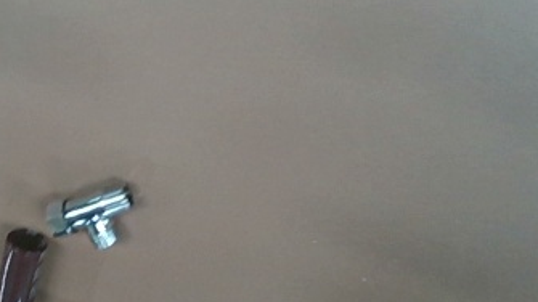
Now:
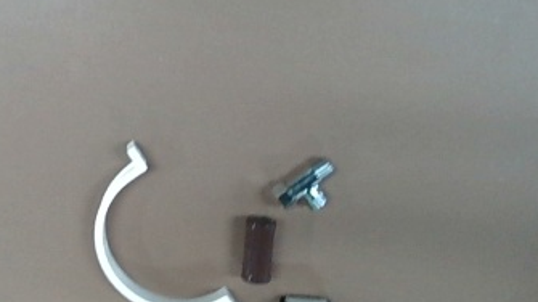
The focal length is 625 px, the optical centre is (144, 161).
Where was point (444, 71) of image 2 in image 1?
[322, 113]
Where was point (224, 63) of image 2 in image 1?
[16, 17]
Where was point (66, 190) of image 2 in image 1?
out of view
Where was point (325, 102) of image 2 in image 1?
[145, 109]
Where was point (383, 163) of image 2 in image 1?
[208, 212]
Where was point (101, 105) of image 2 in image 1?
out of view
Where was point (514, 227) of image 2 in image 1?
out of view
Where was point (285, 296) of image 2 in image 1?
out of view
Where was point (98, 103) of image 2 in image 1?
out of view
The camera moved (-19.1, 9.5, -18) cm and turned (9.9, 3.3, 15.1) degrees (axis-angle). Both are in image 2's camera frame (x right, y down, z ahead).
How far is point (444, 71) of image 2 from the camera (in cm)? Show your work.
Match in image 1: (322, 113)
Lens distortion: small
Corrected for the turn = (322, 113) rotated by (-9.9, -3.3, -15.1) degrees = (279, 181)
Parallax in x = 279 - 444 = -165 px
Pixels from centre = 279 - 144 = 135 px
Depth = (focal length * move right - pixels from centre * move ahead) / parallax = (625 * (-19.1) - 135 * (-18)) / (-165) = (-11937.5 - (-2430)) / (-165) = -9507.5 / (-165) = 57.6 cm
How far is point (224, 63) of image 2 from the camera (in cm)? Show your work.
Match in image 1: (16, 17)
Lens distortion: small
Corrected for the turn = (16, 17) rotated by (-9.9, -3.3, -15.1) degrees = (-38, 167)
Parallax in x = -38 - 224 = -262 px
Pixels from centre = -38 - 144 = -182 px
Depth = (focal length * move right - pixels from centre * move ahead) / parallax = (625 * (-19.1) - (-182) * (-18)) / (-262) = (-11937.5 - 3276) / (-262) = -15213.5 / (-262) = 58.1 cm
